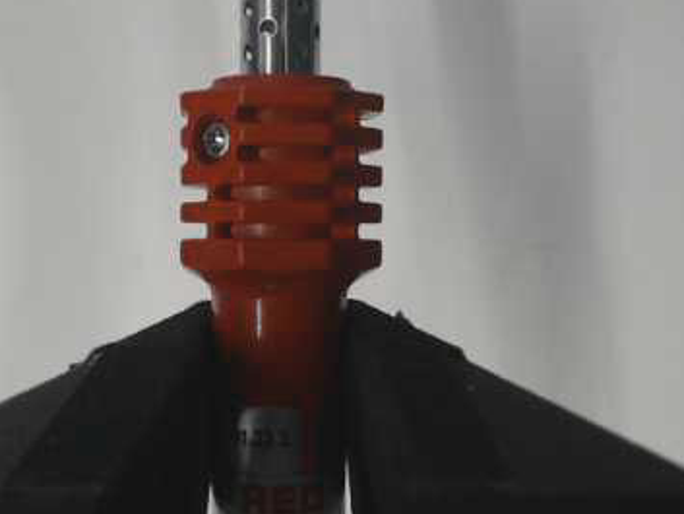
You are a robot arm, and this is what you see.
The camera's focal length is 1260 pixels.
Measured from the camera, the spot at <33, 43> is 0.203m away.
From the soldering iron at <276, 249> to the spot at <599, 324> it is 0.107m.
Measured point to point, the spot at <241, 189> and the spot at <667, 443> are 0.131m apart.
Of the soldering iron at <276, 249> and the spot at <45, 406>, the camera is farther from the soldering iron at <276, 249>.
